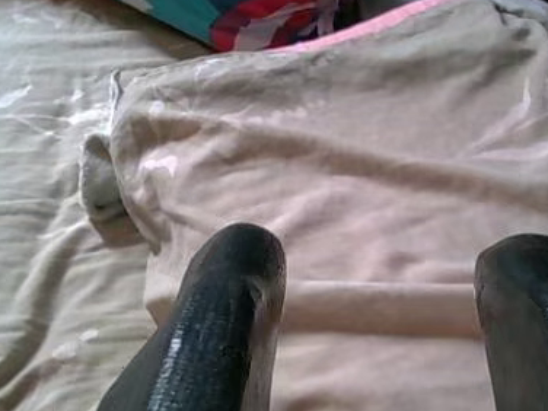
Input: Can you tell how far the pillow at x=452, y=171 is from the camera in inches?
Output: 14.8 inches.
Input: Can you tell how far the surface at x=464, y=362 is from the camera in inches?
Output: 10.8 inches.
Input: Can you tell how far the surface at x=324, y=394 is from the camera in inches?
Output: 10.9 inches.
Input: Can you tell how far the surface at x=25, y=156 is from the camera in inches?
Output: 23.1 inches.
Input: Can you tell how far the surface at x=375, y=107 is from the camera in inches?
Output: 17.5 inches.
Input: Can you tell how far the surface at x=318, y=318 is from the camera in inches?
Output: 12.0 inches.
